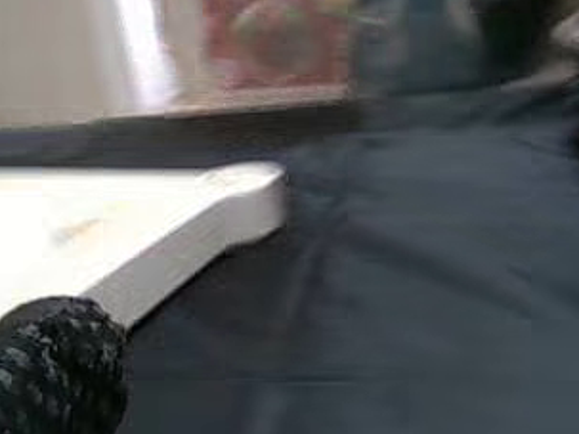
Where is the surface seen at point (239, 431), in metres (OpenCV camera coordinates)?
(-0.016, 0.068, 0.241)

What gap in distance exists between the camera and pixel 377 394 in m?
0.254

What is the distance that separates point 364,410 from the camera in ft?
0.810

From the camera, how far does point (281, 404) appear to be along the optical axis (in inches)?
9.96

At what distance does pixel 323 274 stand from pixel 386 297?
0.037 m

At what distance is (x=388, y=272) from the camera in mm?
332

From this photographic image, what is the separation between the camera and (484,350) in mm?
271

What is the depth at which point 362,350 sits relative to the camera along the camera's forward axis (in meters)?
0.280

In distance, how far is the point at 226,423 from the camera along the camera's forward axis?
0.807ft

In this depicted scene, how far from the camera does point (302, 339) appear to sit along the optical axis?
0.953ft

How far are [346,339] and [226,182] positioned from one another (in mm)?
117

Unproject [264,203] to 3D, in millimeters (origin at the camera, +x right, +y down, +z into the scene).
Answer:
(-12, -6, 368)

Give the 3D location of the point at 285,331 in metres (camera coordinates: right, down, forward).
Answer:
(-0.002, 0.045, 0.297)

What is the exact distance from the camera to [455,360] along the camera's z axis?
267 mm
